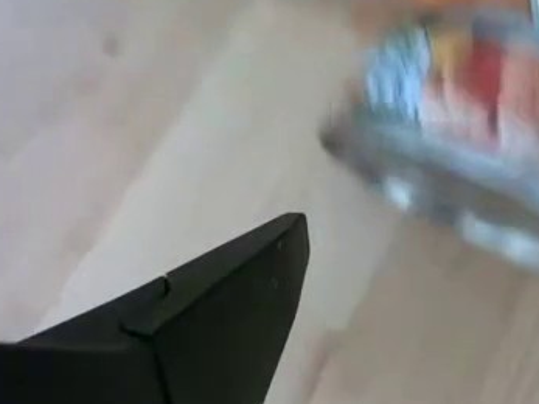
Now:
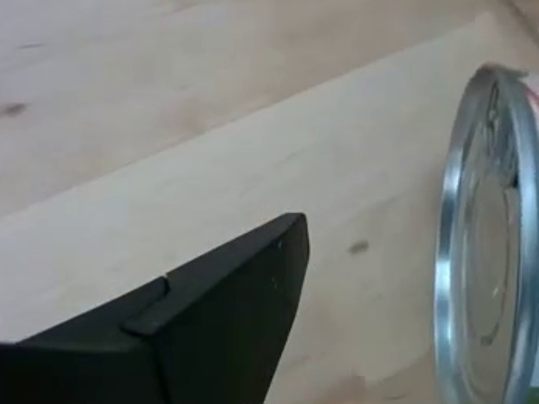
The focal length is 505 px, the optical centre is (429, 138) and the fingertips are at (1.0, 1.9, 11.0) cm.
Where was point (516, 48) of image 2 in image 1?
[302, 8]
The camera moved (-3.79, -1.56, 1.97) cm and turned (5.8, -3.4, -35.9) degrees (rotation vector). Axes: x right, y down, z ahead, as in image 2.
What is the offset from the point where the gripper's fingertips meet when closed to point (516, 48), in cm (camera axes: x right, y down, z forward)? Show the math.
In image 1: (302, 8)
Lens distortion: small
With the camera's turn undone = (302, 8) rotated by (-5.8, 3.4, 35.9) degrees = (416, 20)
Disparity in x = 416 − 516 = -100 px
Pixels from centre = 416 − 429 = -13 px
Depth = (focal length × move right − pixels from centre × move ahead) / disparity = (505 × (-3.79) − (-13) × 1.97) / (-100) = (-1913.95 − (-25.61)) / (-100) = -1888.34 / (-100) = 18.9 cm
Right of the camera = (x − centre x) × depth / focal length = (516 − 429) × 18.9 / 505 = 3.3 cm
Down from the camera = (y − centre y) × depth / focal length = (48 − 138) × 18.9 / 505 = -3.4 cm
Offset = (right, down, depth) − fingertips = (3.3, -3.4, 18.9) − (1.0, 1.9, 11.0) = (2.3, -5.3, 7.9) cm
Would the fingertips close on that exact spot? no
